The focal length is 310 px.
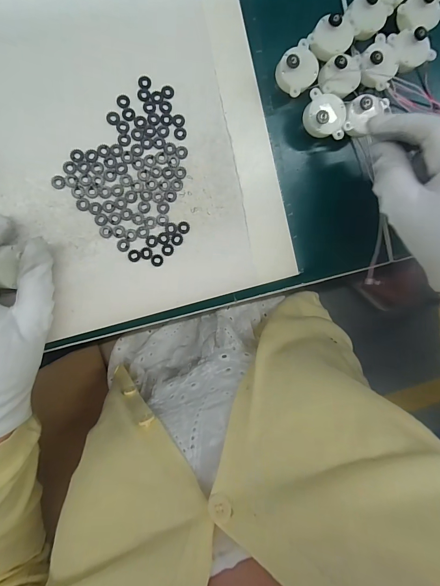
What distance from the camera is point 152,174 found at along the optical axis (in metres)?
0.24

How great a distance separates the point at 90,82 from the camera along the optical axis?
219 mm

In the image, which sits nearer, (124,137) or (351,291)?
(124,137)

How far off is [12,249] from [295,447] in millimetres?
229

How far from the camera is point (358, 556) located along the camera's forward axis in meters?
0.16

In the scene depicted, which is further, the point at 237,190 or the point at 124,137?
the point at 237,190

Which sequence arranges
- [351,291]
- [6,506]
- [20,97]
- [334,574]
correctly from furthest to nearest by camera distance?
[351,291] → [6,506] → [20,97] → [334,574]

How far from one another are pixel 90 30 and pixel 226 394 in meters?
0.31

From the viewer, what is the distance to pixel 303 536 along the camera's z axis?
0.565 feet

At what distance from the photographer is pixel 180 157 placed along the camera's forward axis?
0.24 m

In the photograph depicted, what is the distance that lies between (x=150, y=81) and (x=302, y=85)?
124 millimetres

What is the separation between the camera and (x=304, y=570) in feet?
0.54

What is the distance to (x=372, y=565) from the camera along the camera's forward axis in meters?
0.16

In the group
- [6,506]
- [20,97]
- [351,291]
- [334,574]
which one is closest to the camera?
[334,574]

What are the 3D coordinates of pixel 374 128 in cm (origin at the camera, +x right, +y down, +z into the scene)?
(11.5, -12.6, 22.9)

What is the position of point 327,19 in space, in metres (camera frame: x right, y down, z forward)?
(0.087, -0.222, 0.229)

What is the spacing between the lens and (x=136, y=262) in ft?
0.82

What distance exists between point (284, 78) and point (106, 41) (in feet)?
0.48

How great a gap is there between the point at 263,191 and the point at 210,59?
12.1cm

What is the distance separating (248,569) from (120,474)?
0.09 meters

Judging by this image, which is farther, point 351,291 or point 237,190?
point 351,291

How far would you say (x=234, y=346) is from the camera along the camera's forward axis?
0.963ft

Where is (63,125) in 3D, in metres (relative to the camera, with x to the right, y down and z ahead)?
(-0.126, -0.135, 0.220)
